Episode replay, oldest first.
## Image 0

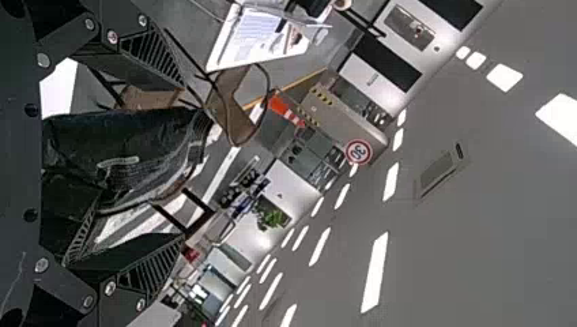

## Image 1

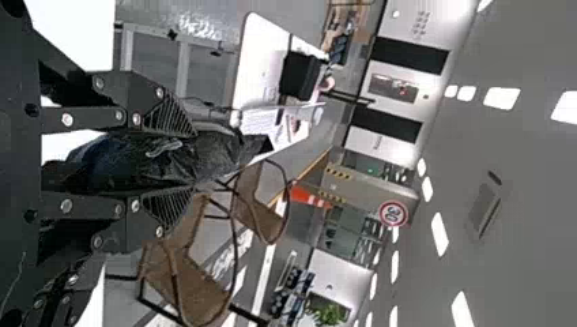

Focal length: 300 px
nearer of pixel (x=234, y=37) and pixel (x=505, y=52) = pixel (x=234, y=37)
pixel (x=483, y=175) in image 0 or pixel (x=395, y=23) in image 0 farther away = pixel (x=395, y=23) in image 0
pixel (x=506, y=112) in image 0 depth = 3.60 m
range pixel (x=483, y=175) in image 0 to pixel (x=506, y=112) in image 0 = 1.14 m
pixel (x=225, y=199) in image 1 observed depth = 2.97 m
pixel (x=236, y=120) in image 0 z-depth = 2.20 m
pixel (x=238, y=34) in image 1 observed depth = 2.24 m
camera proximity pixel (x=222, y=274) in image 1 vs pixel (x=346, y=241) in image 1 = pixel (x=222, y=274) in image 1
